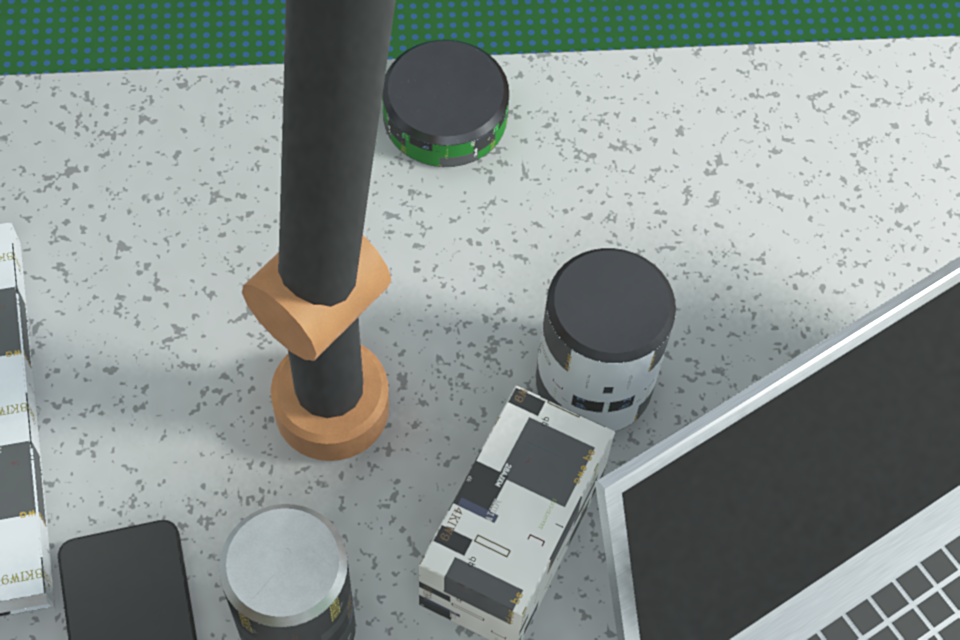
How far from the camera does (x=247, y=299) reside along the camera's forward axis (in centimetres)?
86.0

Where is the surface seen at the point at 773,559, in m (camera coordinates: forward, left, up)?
(0.897, -0.162, -0.132)

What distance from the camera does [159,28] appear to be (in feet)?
7.33

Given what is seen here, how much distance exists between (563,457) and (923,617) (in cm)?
23.3

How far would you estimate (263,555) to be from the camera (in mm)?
835

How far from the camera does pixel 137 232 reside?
3.477ft

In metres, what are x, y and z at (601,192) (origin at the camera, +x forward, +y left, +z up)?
(1.085, -0.081, 0.085)

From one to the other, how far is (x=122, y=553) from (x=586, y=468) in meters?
0.28

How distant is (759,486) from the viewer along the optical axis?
0.84m

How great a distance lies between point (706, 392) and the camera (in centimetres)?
102.0

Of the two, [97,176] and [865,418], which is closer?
[865,418]

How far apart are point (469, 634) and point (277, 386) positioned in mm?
186

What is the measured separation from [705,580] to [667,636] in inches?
1.59

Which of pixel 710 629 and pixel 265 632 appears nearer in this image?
pixel 265 632

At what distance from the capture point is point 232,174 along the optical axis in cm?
108.2

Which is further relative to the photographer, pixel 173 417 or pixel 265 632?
pixel 173 417

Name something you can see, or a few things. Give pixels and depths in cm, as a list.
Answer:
- can (605, 335): 91.3 cm

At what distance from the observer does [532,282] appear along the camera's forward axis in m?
1.05
